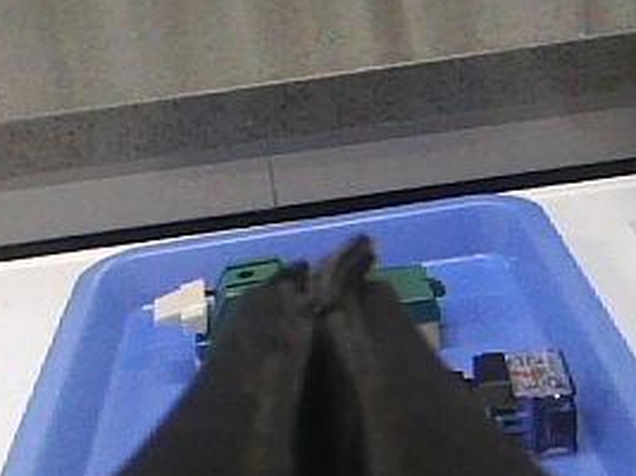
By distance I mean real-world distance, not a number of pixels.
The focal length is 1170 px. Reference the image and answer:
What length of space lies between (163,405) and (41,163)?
249mm

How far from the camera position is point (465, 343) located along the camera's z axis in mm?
583

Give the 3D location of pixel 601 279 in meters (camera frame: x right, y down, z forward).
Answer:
(0.150, 0.021, 0.627)

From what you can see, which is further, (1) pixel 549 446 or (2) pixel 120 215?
(2) pixel 120 215

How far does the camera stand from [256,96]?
738 millimetres

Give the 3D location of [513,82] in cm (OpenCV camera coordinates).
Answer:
(12.4, -9.8, 73.4)

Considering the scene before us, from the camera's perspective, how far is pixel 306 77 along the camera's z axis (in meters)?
0.74

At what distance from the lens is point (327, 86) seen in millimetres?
735

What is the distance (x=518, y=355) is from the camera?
19.84 inches

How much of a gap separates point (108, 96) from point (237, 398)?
0.69 meters

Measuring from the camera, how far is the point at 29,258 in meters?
0.78

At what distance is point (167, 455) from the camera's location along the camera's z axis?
0.09 meters

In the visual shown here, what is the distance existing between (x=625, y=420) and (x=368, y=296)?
0.38m

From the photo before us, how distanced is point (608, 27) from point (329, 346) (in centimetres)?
67.5

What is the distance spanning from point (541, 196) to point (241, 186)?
194mm

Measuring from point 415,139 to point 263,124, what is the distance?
99 millimetres

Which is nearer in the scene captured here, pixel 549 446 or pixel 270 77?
pixel 549 446

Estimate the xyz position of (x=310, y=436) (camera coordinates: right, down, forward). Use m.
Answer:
(-0.001, 0.016, 0.100)

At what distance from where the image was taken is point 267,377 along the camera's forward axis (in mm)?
98

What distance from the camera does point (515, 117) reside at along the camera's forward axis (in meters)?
0.75
